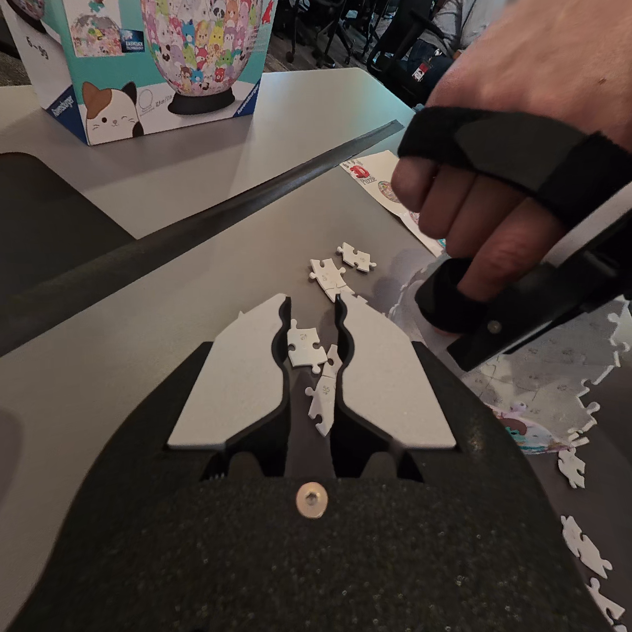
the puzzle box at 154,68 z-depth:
19.6 cm
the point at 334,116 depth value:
40.9 cm
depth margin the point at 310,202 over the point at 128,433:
21.2 cm
